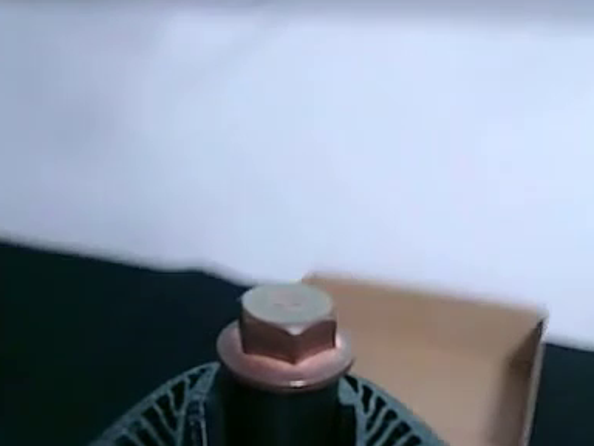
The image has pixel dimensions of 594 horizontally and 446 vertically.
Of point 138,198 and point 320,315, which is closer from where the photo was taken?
point 320,315

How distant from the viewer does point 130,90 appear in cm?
54.1

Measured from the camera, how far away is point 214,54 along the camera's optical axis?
50.6 centimetres

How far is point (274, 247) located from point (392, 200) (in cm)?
10.2

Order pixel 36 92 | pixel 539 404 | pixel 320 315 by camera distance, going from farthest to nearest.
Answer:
pixel 36 92 → pixel 539 404 → pixel 320 315

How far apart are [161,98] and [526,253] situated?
0.937ft

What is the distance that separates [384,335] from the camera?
480 mm

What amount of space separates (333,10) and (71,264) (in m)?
0.322

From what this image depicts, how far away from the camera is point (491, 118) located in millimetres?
452

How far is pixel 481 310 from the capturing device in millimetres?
445

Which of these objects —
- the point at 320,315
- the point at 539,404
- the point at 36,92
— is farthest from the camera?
the point at 36,92

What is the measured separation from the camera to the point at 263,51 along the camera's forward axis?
1.616 ft

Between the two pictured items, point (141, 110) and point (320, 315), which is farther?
point (141, 110)

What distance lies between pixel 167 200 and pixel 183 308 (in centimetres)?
9.0

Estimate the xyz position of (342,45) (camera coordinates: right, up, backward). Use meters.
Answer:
(0.030, 0.116, -0.472)

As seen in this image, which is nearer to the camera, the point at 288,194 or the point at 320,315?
the point at 320,315

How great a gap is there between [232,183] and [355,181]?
9.7 cm

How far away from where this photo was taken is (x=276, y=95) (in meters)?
0.500

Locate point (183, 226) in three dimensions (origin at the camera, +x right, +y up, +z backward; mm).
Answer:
(-92, -3, -566)

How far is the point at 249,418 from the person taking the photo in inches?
4.54

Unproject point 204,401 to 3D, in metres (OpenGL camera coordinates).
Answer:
(-0.015, -0.029, -0.113)

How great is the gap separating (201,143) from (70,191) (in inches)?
5.43

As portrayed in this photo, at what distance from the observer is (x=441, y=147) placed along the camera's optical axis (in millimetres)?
470
